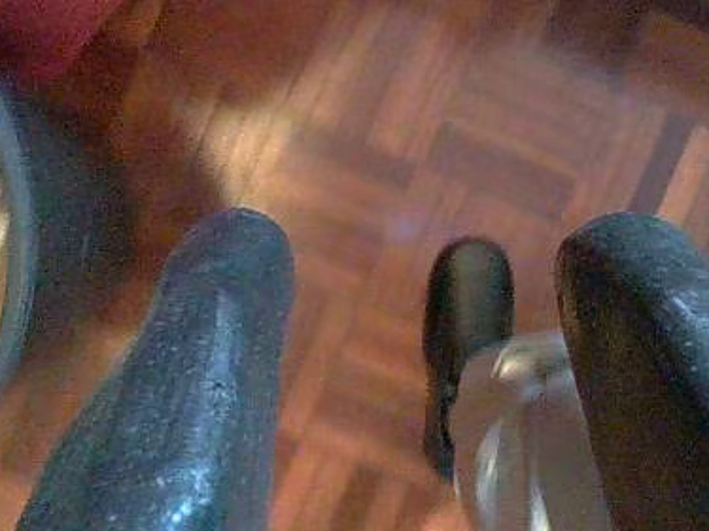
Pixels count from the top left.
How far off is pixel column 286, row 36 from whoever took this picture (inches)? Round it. The camera is 25 inches from pixel column 286, row 36.
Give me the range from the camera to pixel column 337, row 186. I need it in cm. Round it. About 65 centimetres.
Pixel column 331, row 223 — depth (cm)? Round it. Roughly 65 centimetres from the viewpoint.
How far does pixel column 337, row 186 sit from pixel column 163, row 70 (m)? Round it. About 0.18 metres.
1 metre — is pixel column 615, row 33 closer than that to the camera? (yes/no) Yes.
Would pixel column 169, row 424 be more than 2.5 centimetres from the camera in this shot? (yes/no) Yes.
